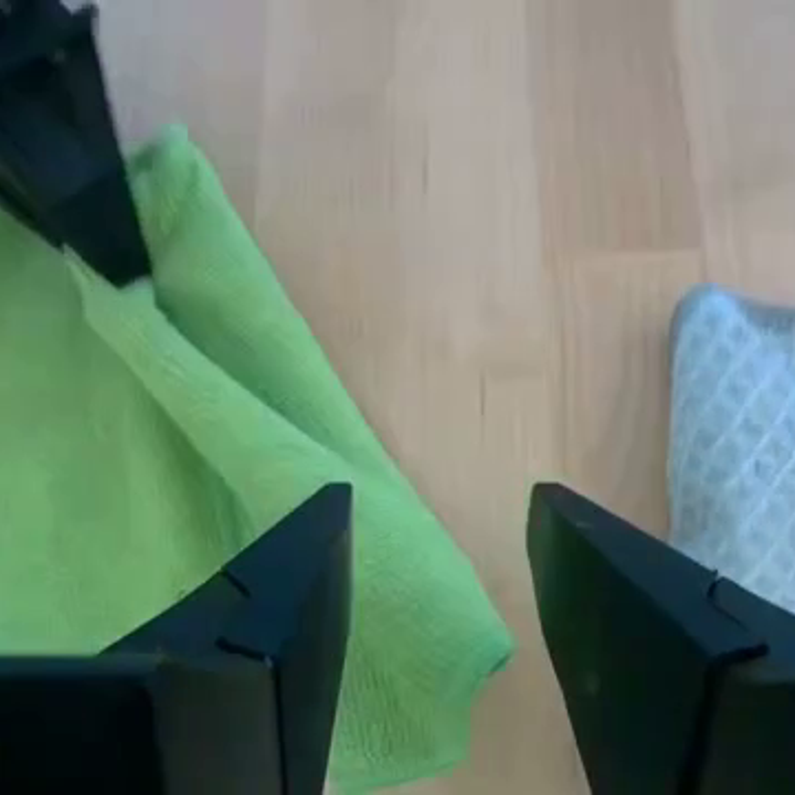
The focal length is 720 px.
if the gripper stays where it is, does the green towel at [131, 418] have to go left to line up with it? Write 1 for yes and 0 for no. 0
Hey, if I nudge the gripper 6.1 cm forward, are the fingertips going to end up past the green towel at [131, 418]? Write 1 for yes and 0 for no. 0
